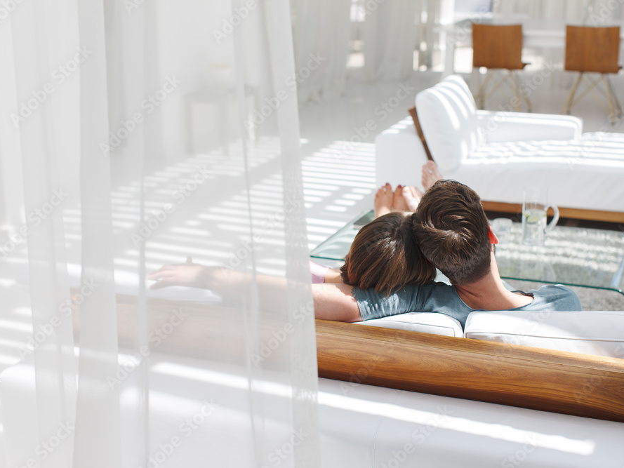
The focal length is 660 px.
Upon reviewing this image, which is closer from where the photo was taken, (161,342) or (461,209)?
(161,342)

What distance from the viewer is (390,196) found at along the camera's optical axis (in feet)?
8.57

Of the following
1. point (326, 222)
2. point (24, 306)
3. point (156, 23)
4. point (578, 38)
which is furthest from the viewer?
point (578, 38)

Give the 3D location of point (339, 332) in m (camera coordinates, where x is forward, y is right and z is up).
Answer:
(1.37, 0.06, -0.21)

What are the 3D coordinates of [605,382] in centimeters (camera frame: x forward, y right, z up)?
(117, 53, -27)

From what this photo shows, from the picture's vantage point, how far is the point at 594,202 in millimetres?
3523

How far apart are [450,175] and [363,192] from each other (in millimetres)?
873

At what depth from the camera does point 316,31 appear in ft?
26.2

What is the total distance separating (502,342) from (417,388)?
206 mm

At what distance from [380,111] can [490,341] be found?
6085mm

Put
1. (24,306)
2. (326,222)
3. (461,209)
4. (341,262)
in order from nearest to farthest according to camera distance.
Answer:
(24,306) < (461,209) < (341,262) < (326,222)

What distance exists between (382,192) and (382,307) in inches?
45.0

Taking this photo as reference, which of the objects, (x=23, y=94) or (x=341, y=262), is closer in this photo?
(x=23, y=94)

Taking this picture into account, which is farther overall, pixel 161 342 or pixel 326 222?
pixel 326 222

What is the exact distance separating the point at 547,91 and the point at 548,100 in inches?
21.9

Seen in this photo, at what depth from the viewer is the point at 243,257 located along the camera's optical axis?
821 mm

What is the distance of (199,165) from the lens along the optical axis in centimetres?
81

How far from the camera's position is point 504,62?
6.72 meters

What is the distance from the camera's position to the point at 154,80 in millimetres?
797

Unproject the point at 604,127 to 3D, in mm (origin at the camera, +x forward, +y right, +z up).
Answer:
(6320, 2843, 1036)

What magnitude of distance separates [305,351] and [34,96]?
487 mm

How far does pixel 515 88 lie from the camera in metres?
7.53

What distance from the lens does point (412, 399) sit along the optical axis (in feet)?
4.30
